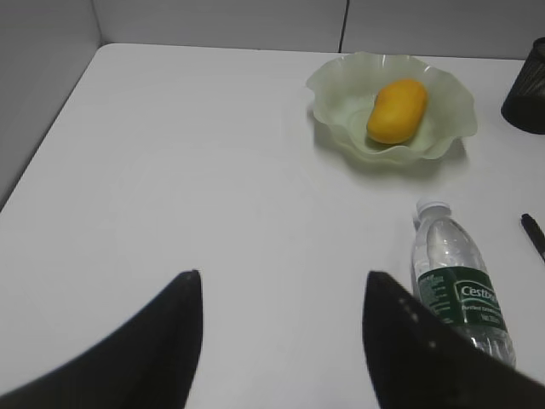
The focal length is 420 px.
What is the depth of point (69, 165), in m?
0.49
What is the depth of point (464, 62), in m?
0.70
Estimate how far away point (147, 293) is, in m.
0.38
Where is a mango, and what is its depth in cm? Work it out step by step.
Pixel: (397, 111)
Edge pixels: (374, 103), (421, 120)
Apparent span = √((421 - 374)² + (120 - 103)²) = 50 px
Physical span ≈ 6.1 cm
Distance = focal length · physical span / apparent span = 420 · 6.1 / 50 = 51.2 cm
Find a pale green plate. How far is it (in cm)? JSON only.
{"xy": [341, 93], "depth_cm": 59.0}
